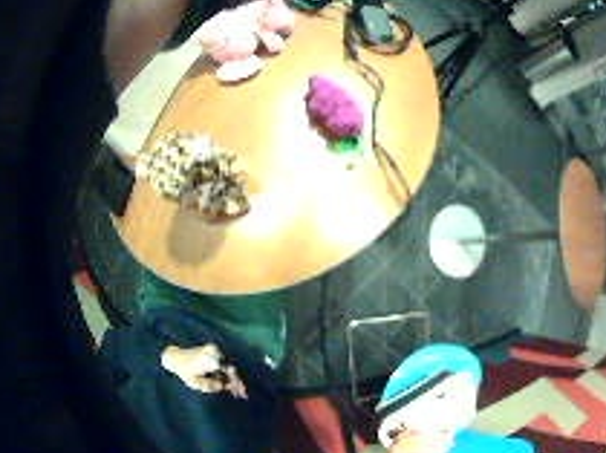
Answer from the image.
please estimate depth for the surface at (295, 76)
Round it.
38 centimetres

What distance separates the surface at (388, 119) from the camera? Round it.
40 centimetres

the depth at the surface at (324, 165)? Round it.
38 centimetres

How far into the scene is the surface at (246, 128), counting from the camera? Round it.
37 centimetres

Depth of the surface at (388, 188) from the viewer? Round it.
39 centimetres

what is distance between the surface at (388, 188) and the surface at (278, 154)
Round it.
20 centimetres

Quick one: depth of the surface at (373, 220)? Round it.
39 centimetres

